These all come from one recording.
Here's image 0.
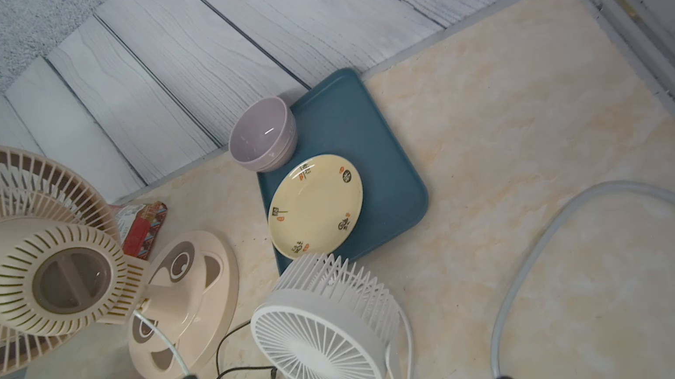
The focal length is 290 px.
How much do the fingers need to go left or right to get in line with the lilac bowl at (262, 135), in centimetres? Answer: left: 14.7 centimeters
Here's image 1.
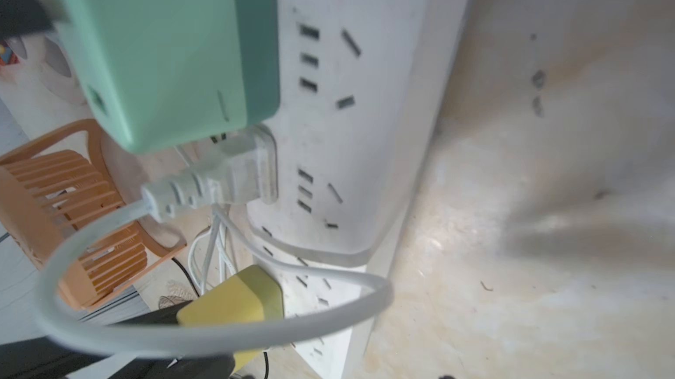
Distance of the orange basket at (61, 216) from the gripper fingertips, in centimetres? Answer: 26.2 centimeters
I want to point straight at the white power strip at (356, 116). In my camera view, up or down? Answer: up
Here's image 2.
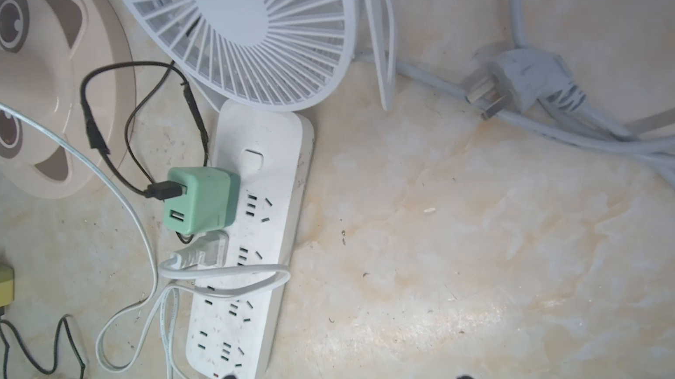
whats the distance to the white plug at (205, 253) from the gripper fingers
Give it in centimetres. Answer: 16.6 centimeters
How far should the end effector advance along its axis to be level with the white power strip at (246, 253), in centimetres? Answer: 13.2 centimeters
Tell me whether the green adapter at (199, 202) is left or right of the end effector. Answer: left
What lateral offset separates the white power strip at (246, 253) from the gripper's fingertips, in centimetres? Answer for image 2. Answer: left: 8.3 centimeters
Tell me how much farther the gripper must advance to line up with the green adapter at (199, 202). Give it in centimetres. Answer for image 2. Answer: 11.1 centimeters
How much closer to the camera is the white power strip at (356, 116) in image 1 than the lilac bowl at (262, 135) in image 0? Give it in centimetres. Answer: 40.7 centimeters
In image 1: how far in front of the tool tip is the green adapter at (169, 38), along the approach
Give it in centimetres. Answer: 1.0 centimeters
